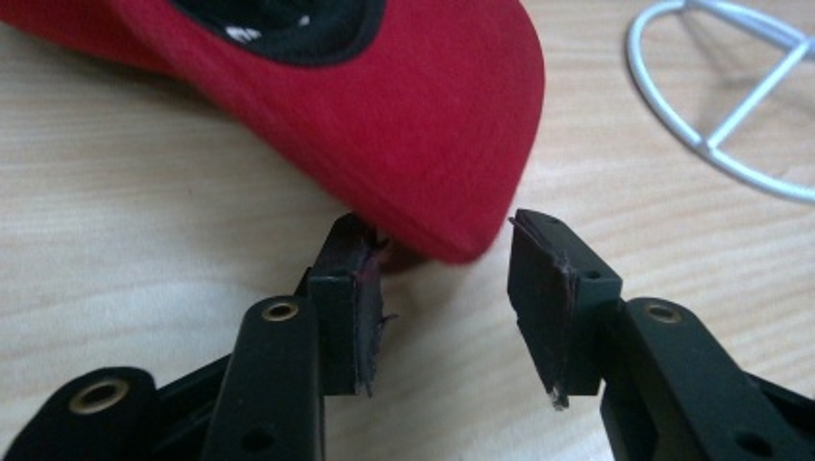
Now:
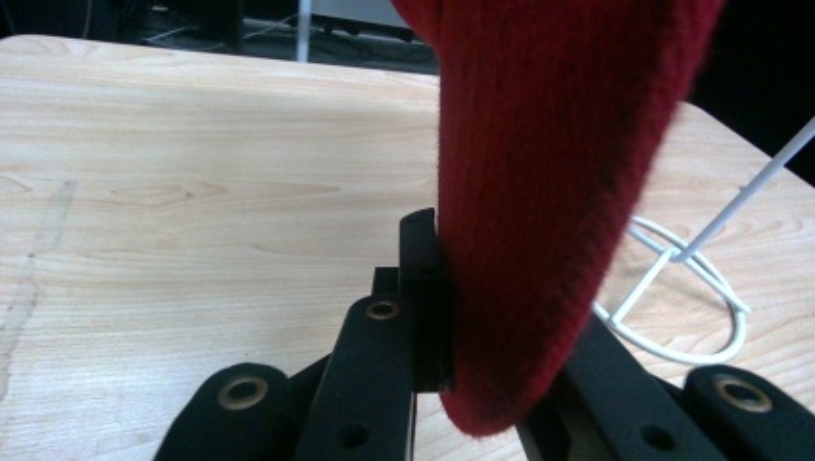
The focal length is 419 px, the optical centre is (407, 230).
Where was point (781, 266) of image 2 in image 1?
out of view
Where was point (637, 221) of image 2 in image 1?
[746, 15]
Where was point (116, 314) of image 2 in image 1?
[4, 142]
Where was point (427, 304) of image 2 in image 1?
on the gripper
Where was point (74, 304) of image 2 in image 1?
out of view
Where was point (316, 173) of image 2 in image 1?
out of view
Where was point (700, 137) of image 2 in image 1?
out of view
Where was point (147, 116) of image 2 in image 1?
out of view
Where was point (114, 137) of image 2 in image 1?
out of view
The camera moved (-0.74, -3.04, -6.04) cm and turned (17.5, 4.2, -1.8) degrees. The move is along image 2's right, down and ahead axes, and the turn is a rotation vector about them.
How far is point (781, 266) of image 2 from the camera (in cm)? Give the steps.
Match in image 1: out of view, so can't triangulate
Depth: about 35.1 cm
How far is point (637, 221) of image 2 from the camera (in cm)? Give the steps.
Match in image 1: (746, 15)
Lens distortion: small
Without the rotation = (746, 15) rotated by (-17.5, -4.2, 1.8) degrees = (674, 174)
Shift in y = 174 - 221 = -47 px
Pixels from centre = 174 - 230 = -56 px
Depth = (focal length * move down - pixels from centre * move ahead) / shift = (419 * (-3.04) - (-56) * (-6.04)) / (-47) = (-1273.76 - 338.24) / (-47) = -1612 / (-47) = 34.3 cm
